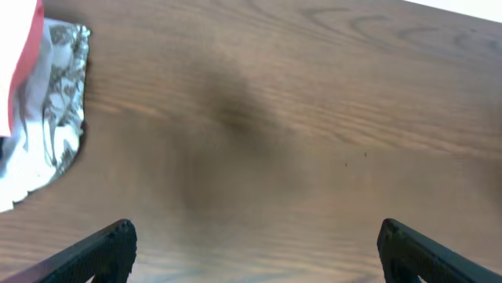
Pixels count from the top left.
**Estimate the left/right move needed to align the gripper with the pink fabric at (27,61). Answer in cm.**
left by 23 cm

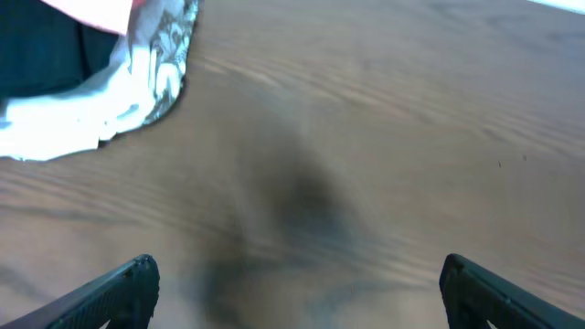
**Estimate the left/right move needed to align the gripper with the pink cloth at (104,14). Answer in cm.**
left by 13 cm

